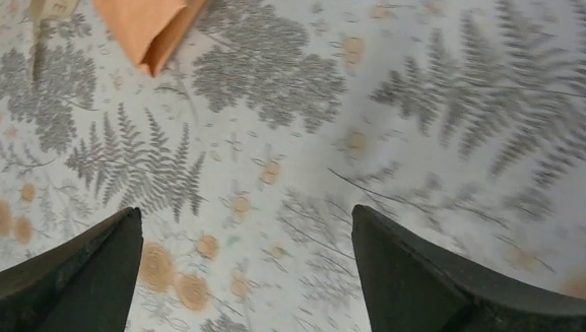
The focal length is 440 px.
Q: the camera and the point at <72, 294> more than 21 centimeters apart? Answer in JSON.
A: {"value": false}
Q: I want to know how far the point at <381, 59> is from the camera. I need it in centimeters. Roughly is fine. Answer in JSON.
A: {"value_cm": 27}
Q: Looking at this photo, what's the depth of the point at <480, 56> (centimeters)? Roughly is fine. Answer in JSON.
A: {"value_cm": 25}
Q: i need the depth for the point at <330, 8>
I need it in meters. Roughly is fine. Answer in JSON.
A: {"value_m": 0.29}
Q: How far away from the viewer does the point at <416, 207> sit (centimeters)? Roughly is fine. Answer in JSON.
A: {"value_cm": 27}
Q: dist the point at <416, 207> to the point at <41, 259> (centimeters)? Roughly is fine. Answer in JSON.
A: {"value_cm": 22}
